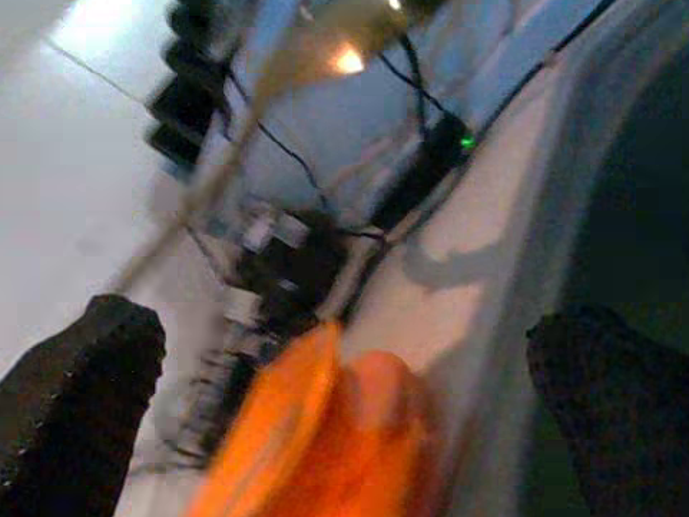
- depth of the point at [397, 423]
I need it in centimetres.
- 29.0 centimetres
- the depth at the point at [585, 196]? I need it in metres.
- 0.288 metres
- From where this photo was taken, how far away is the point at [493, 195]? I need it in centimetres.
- 39.2 centimetres
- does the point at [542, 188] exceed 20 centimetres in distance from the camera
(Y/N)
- Y
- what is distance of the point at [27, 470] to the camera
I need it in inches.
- 2.3 inches
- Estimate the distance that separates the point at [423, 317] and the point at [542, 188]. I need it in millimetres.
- 112 millimetres
